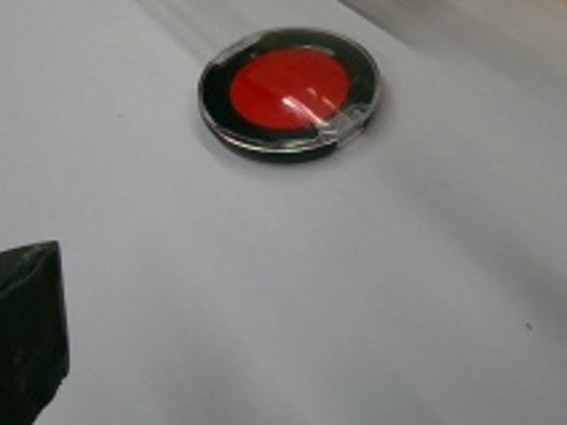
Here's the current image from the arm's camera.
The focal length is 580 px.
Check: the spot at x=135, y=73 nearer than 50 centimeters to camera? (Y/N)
Y
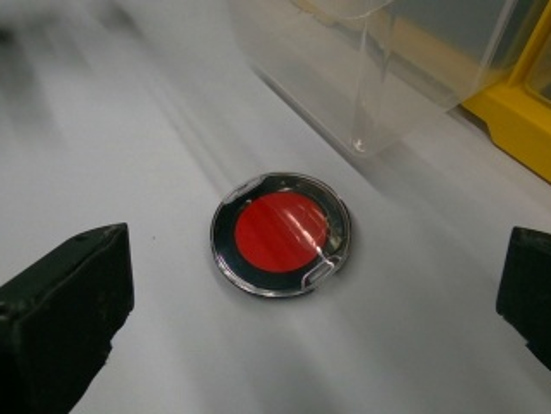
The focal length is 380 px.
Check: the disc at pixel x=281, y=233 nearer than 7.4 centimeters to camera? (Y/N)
N
